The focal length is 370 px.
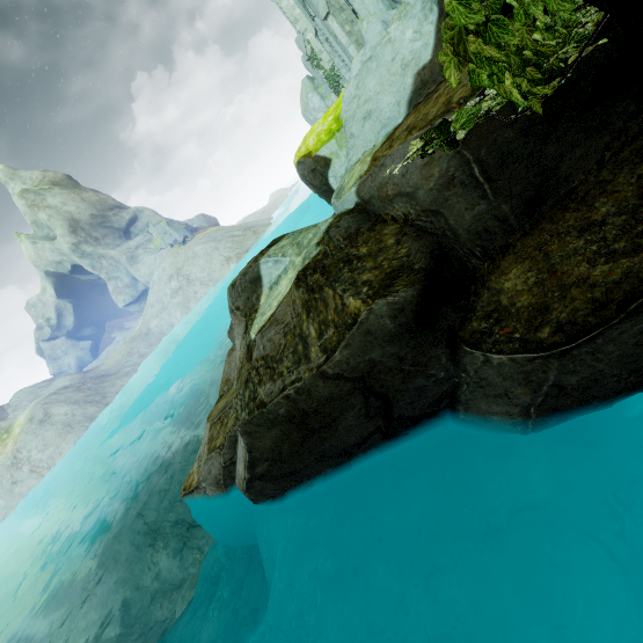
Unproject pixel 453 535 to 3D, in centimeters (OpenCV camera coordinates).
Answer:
(115, 186, 318)

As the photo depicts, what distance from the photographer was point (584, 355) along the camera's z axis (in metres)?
2.36

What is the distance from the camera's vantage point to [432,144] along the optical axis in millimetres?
2621

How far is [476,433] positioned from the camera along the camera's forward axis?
11.2 ft

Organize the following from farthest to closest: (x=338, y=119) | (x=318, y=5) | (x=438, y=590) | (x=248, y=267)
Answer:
1. (x=318, y=5)
2. (x=338, y=119)
3. (x=248, y=267)
4. (x=438, y=590)

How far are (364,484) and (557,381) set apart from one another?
8.73ft

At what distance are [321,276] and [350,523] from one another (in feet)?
9.07

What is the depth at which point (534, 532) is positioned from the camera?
274 centimetres

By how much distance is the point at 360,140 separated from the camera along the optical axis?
5328mm

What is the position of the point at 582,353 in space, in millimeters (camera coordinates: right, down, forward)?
(1698, 211, 2356)

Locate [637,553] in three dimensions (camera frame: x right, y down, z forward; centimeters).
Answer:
(198, 145, 225)

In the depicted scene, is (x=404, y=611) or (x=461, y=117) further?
(x=404, y=611)

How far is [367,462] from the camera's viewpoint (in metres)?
4.14

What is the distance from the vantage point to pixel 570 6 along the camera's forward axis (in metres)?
2.23

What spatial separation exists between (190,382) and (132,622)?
16.3 meters

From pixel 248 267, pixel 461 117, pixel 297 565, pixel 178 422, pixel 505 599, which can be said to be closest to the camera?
pixel 461 117

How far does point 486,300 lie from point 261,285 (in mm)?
3034

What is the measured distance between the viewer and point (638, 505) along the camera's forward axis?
7.88 feet

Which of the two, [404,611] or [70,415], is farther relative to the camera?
[70,415]

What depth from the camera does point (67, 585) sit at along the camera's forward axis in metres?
22.3

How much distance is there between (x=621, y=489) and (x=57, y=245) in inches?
2684

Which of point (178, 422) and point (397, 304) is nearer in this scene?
point (397, 304)

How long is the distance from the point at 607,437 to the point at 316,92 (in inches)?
1945
